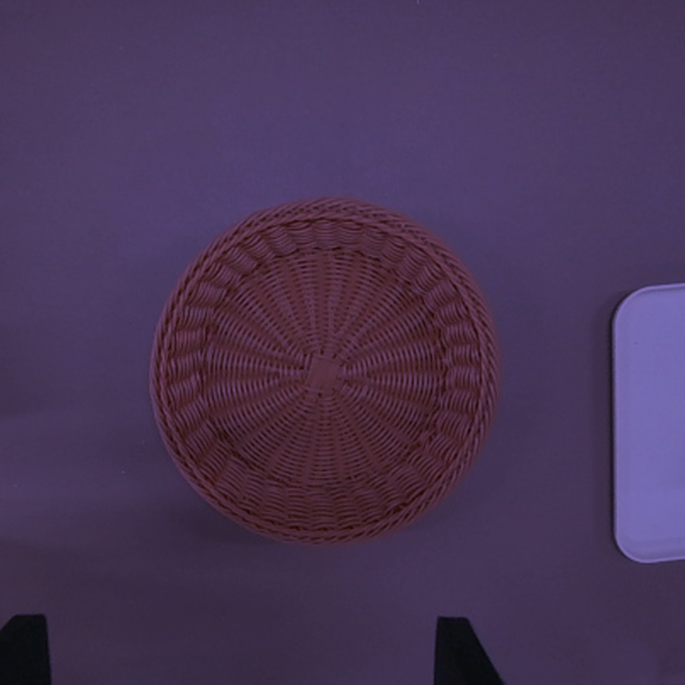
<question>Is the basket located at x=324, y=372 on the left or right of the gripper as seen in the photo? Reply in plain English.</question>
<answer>Right, judging by the image.</answer>
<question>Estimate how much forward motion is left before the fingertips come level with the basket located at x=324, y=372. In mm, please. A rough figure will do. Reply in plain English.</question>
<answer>I'd say 438 mm.</answer>
